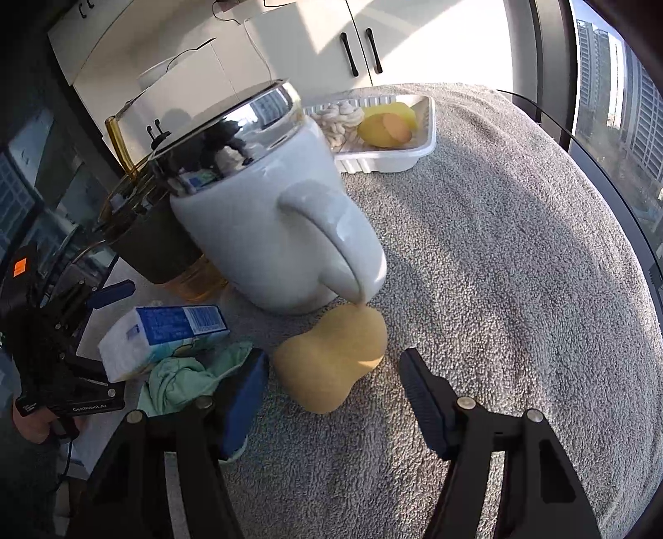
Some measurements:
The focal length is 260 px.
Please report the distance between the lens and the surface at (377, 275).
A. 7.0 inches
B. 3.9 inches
B
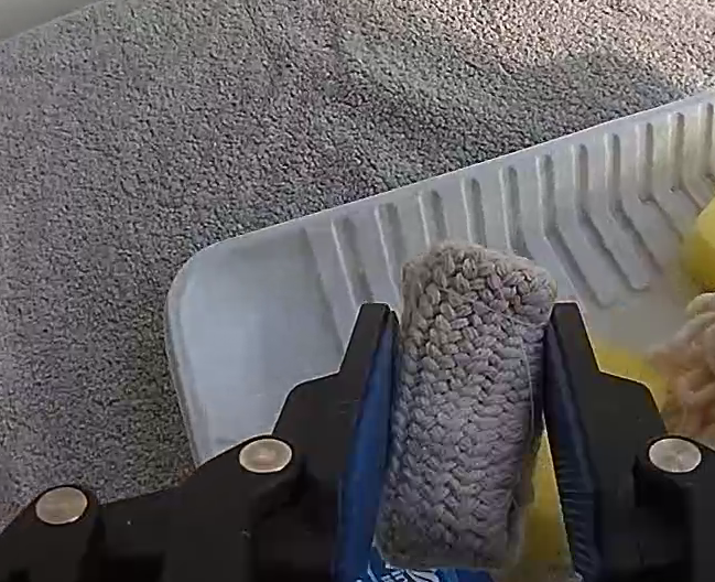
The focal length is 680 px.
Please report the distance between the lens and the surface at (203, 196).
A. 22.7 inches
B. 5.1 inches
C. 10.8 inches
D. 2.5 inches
C
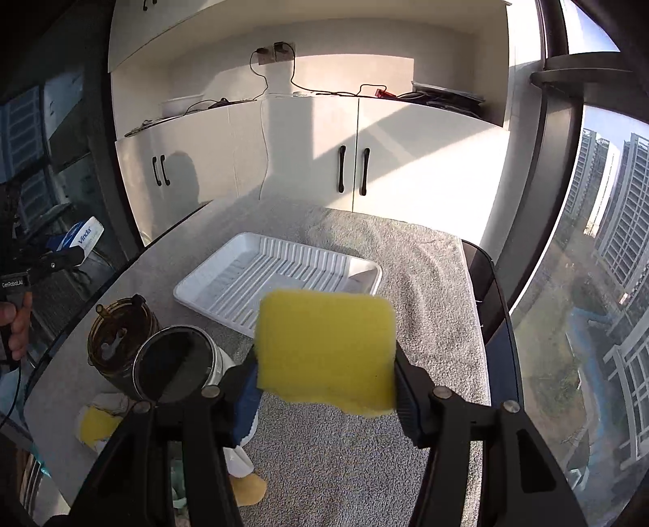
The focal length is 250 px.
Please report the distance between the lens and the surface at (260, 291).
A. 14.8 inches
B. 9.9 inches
A
